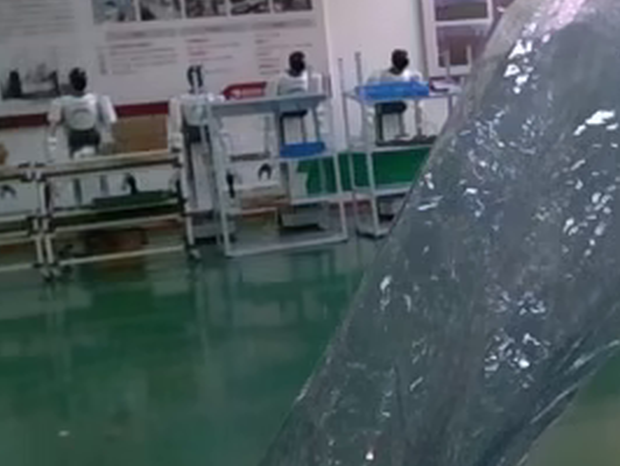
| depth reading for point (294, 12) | 7.54 metres |
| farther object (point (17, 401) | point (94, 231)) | Point (94, 231) |
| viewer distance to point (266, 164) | 6.57 metres |
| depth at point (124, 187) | 6.42 metres |
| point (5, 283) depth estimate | 6.15 metres |
